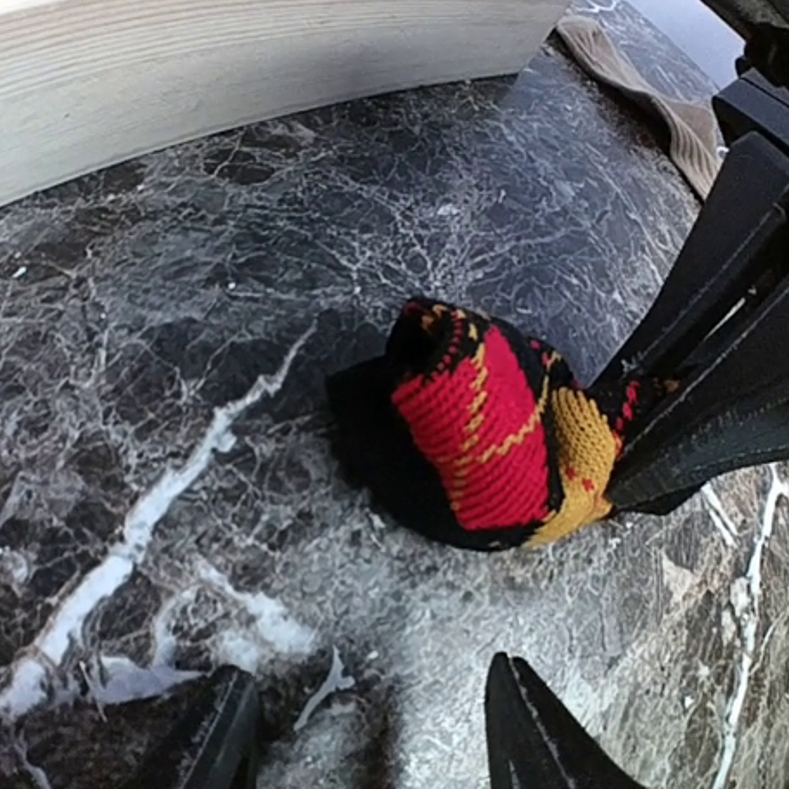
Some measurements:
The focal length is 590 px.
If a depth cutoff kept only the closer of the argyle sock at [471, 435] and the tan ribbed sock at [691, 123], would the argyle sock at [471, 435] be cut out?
no
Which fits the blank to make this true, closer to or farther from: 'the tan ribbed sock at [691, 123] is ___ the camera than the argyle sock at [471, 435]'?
farther from
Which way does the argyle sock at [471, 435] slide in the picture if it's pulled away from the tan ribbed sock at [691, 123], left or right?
left
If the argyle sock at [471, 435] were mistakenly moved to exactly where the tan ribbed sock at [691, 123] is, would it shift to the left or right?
right
